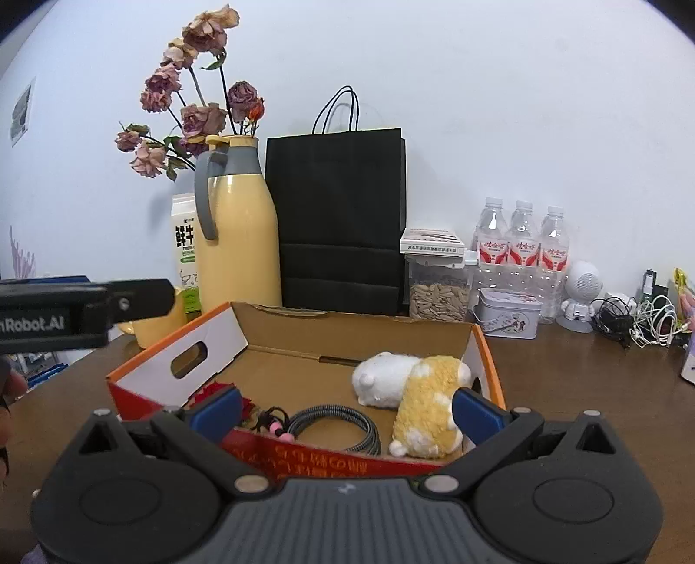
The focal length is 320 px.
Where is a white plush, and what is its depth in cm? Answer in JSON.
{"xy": [380, 378], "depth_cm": 30.0}
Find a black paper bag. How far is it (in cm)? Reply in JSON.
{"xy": [336, 187], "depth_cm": 50.6}
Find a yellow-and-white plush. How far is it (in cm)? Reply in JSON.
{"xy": [425, 431], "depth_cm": 23.0}
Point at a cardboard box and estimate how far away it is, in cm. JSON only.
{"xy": [290, 359], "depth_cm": 41.8}
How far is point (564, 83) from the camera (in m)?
0.404
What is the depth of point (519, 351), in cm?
43.9
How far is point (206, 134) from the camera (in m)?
0.439
